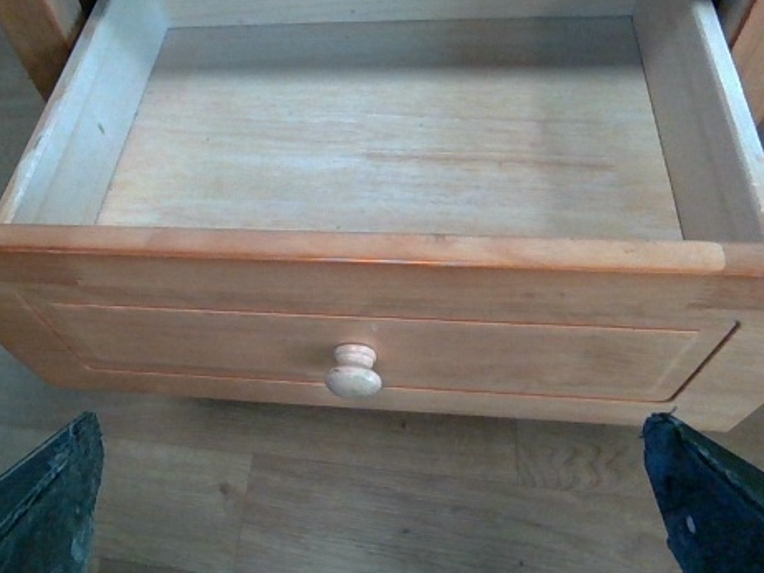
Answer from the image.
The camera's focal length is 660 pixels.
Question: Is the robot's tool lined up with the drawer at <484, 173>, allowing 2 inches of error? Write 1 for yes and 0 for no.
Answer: 0

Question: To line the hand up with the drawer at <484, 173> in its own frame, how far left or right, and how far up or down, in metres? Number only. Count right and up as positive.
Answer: [0.096, -0.070]

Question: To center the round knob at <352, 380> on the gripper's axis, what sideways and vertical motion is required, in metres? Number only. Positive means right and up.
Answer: [0.010, -0.106]

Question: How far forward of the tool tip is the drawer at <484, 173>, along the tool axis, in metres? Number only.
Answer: 0.295

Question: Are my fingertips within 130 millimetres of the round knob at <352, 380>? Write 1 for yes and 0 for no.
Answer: 0

